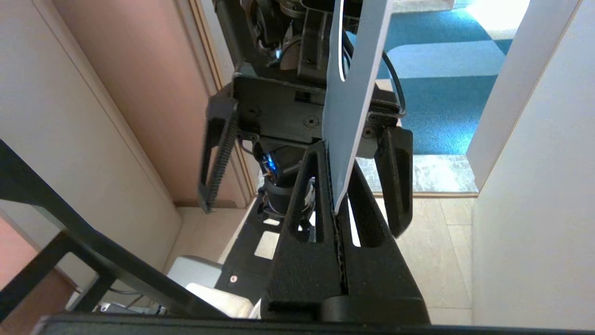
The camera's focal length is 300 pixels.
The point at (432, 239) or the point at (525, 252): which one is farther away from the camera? the point at (432, 239)
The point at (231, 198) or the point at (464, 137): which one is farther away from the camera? the point at (464, 137)
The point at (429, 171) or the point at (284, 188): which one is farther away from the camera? the point at (429, 171)
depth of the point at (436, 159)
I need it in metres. 1.36m
